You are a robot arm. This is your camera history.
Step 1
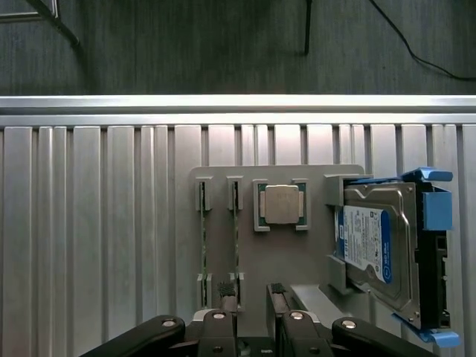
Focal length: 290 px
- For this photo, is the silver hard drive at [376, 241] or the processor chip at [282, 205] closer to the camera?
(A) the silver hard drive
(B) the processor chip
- A
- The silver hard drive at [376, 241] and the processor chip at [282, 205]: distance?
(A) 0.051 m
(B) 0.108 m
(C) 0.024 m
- B
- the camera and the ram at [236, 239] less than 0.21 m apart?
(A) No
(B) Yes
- A
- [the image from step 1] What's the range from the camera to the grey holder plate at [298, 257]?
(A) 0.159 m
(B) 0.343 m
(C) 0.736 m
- B
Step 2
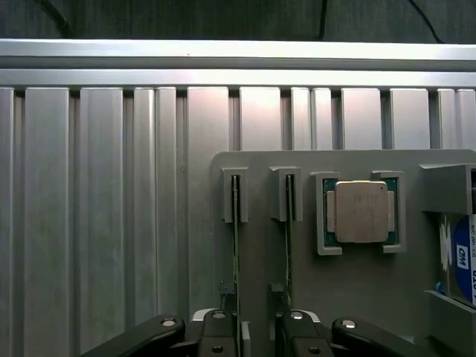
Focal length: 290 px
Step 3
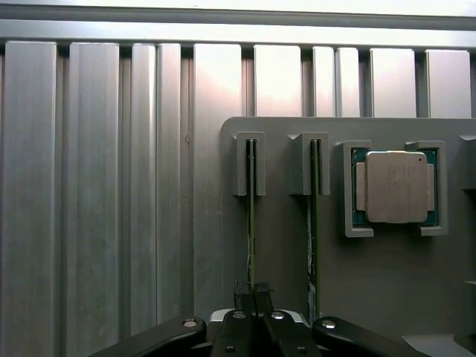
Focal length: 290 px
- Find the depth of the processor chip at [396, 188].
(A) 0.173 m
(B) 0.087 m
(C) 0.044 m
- A
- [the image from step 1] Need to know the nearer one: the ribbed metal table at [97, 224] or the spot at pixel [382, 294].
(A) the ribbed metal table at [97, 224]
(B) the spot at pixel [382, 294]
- B
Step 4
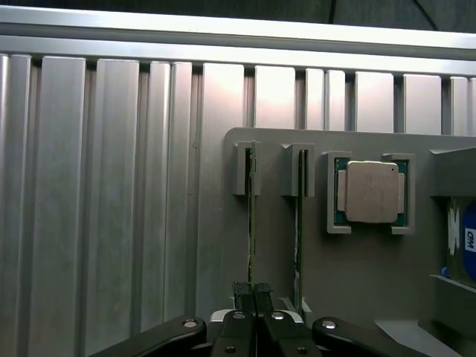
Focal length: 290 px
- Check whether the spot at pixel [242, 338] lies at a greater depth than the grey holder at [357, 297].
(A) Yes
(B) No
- B
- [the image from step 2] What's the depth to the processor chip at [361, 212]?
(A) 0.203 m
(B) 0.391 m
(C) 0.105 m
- A
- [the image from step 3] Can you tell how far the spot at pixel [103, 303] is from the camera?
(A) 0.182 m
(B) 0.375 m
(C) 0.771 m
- A
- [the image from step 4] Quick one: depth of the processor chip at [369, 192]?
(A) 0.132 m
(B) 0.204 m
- B
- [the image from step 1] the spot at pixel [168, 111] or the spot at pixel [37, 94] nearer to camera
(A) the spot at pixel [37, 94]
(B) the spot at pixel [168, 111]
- B
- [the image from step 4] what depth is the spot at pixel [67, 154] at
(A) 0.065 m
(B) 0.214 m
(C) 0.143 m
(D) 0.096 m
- B
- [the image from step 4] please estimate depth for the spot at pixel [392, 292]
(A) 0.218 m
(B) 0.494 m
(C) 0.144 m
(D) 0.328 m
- A
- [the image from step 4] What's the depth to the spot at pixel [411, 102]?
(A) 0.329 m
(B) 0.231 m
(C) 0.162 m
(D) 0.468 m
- B
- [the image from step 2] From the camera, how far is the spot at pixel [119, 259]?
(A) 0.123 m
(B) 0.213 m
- B
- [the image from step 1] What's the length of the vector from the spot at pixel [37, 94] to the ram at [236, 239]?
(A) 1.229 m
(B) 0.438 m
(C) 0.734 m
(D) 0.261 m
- A
